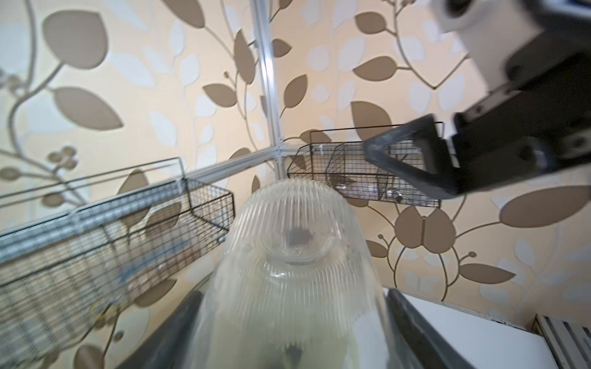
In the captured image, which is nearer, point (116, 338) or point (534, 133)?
point (534, 133)

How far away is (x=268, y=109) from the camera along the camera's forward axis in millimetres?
725

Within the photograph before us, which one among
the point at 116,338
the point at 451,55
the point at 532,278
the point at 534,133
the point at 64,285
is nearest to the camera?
the point at 534,133

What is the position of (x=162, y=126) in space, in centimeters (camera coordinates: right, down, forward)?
(-28.5, -11.6, 44.4)

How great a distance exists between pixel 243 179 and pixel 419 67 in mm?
545

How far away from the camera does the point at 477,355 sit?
446 mm

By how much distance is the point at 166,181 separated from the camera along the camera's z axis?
0.442 metres

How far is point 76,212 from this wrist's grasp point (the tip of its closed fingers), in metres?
0.420

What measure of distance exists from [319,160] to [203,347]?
0.621 metres

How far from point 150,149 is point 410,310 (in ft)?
1.650

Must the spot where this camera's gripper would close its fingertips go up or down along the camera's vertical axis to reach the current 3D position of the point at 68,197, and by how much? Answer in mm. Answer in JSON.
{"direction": "up", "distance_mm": 30}

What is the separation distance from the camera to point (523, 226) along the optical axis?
47.7cm

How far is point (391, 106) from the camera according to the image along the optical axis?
1.786ft

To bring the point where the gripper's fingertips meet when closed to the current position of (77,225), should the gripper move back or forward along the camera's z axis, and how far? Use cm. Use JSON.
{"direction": "forward", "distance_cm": 23.1}

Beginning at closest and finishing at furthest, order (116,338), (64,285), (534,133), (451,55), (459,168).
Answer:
1. (534,133)
2. (459,168)
3. (64,285)
4. (116,338)
5. (451,55)

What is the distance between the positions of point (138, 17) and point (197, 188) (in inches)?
13.27

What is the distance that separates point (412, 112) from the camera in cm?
52.2

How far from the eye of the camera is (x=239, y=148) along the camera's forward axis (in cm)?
63.2

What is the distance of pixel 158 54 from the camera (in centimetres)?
43.2

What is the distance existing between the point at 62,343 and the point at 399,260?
2.586ft

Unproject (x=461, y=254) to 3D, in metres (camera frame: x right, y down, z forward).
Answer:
(0.455, 0.179, 0.564)

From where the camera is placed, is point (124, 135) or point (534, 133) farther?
point (124, 135)

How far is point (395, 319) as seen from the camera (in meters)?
0.084

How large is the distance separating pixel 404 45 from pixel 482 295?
0.651 meters

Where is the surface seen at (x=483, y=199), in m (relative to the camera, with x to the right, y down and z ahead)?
(0.458, 0.033, 0.502)

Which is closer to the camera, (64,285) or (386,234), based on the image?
(64,285)

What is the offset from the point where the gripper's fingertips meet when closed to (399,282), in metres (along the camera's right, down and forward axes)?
(0.346, 0.253, 0.589)
